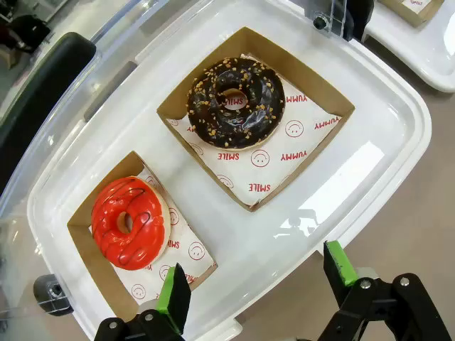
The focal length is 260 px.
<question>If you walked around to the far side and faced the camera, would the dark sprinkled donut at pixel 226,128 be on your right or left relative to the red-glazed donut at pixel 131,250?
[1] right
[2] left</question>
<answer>2</answer>
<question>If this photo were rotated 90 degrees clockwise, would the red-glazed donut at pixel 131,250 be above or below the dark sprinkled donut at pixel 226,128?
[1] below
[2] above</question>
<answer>2</answer>
